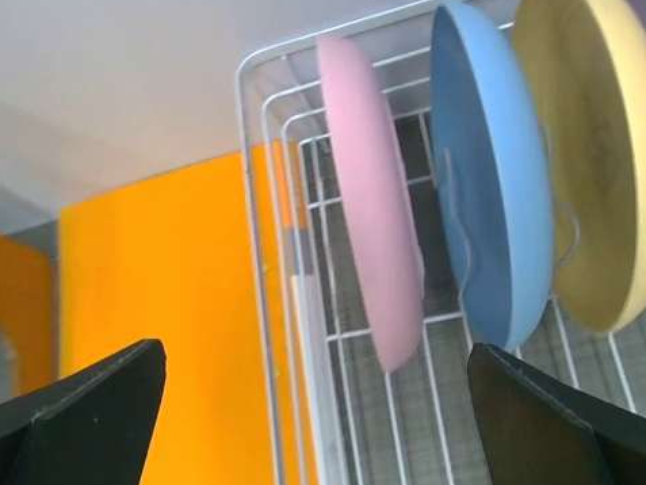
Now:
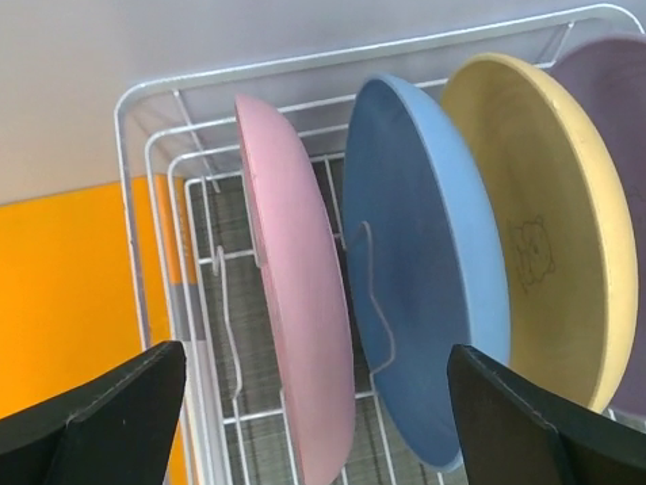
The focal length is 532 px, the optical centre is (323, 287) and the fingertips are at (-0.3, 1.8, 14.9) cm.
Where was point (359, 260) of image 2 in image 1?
[444, 188]
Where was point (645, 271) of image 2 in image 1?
out of view
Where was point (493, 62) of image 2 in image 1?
out of view
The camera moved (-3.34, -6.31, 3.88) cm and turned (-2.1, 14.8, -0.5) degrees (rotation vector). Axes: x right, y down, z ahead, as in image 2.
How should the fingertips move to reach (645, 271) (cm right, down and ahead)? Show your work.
Match in image 1: out of view, so can't triangulate
Depth: about 27.3 cm
Right of the camera: about 16.7 cm
Down from the camera: about -0.8 cm
Offset = (right, down, depth) - fingertips = (16.7, -0.8, 27.3) - (-0.3, 1.8, 14.9) = (17.0, -2.6, 12.4) cm
Between the fingers? no
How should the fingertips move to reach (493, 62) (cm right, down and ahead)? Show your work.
Match in image 1: out of view, so can't triangulate
Depth: about 23.9 cm
Right of the camera = (x - centre x) * depth / focal length = (493 - 323) * 23.9 / 532 = 7.6 cm
Down from the camera = (y - centre y) * depth / focal length = (62 - 287) * 23.9 / 532 = -10.1 cm
Offset = (right, down, depth) - fingertips = (7.6, -10.1, 23.9) - (-0.3, 1.8, 14.9) = (7.9, -11.9, 9.0) cm
Between the fingers? no
